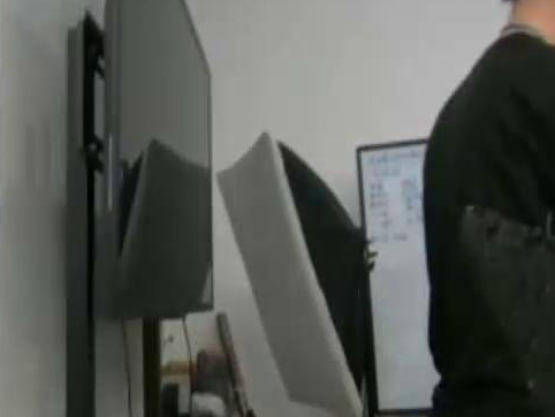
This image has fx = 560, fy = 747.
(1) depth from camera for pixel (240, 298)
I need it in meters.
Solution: 2.913 m.
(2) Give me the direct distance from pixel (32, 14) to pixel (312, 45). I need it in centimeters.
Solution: 224.5 cm.
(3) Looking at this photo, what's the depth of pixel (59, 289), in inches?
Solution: 39.8 in.
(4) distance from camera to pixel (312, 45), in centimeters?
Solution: 307.2 cm.
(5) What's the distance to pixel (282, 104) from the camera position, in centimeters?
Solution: 305.8 cm.
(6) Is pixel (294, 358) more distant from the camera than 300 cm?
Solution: No.
